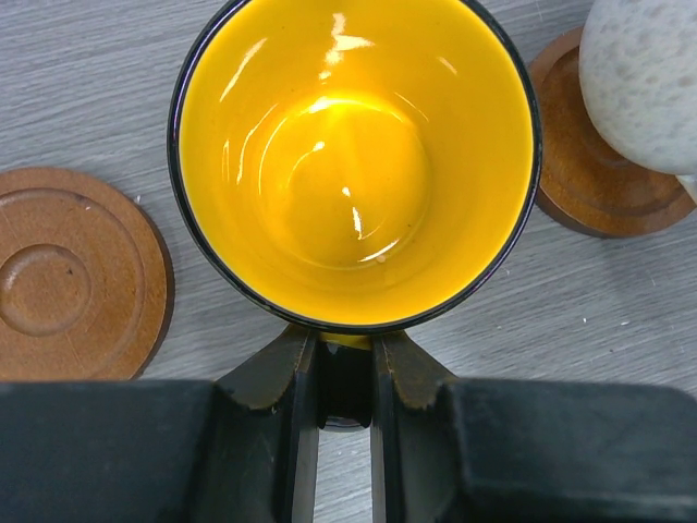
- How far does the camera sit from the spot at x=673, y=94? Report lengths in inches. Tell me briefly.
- In this image, the depth of the spot at x=673, y=94 is roughly 5.3 inches.
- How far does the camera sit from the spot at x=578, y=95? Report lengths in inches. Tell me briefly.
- In this image, the depth of the spot at x=578, y=95 is roughly 8.3 inches.
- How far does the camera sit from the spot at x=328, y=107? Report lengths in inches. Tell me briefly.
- In this image, the depth of the spot at x=328, y=107 is roughly 5.1 inches.
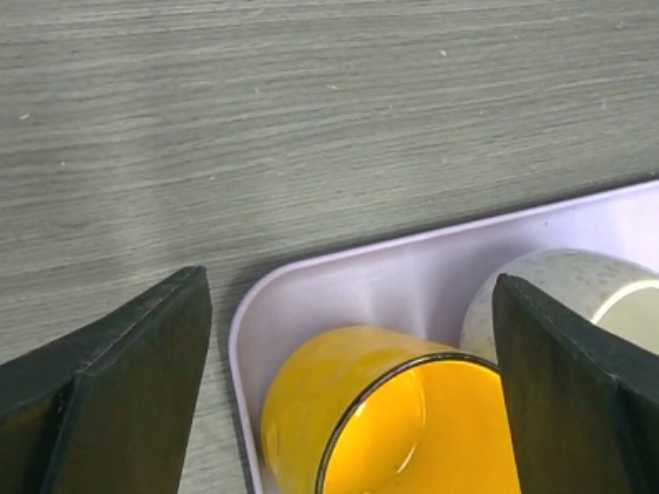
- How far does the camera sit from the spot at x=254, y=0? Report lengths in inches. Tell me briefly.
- In this image, the depth of the spot at x=254, y=0 is roughly 10.9 inches.
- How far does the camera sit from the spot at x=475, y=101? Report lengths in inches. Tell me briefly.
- In this image, the depth of the spot at x=475, y=101 is roughly 12.5 inches.
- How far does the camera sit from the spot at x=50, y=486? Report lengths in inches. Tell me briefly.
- In this image, the depth of the spot at x=50, y=486 is roughly 3.0 inches.
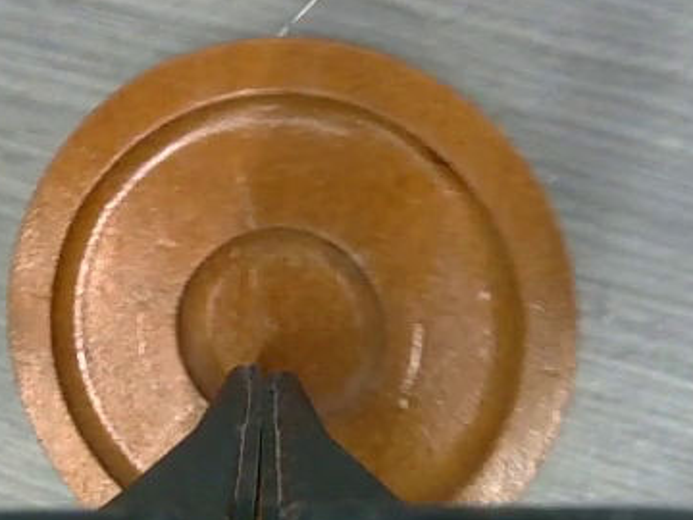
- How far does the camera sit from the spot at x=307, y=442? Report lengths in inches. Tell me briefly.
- In this image, the depth of the spot at x=307, y=442 is roughly 4.0 inches.
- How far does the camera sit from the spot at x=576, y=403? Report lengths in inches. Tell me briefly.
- In this image, the depth of the spot at x=576, y=403 is roughly 6.0 inches.
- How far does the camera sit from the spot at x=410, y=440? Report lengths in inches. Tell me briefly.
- In this image, the depth of the spot at x=410, y=440 is roughly 5.7 inches.
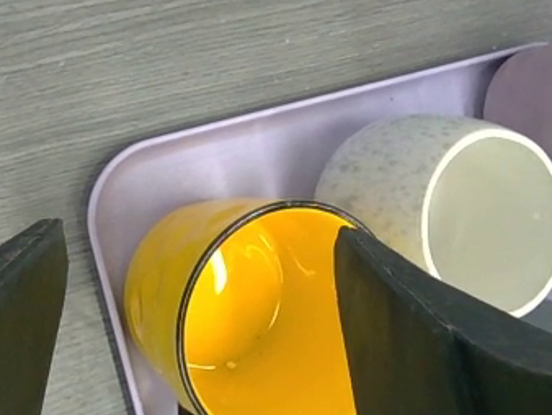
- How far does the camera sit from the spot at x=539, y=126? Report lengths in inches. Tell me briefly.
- In this image, the depth of the spot at x=539, y=126 is roughly 13.1 inches.
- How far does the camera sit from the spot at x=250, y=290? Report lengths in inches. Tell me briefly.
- In this image, the depth of the spot at x=250, y=290 is roughly 11.5 inches.
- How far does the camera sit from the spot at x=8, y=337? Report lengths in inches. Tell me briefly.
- In this image, the depth of the spot at x=8, y=337 is roughly 4.1 inches.
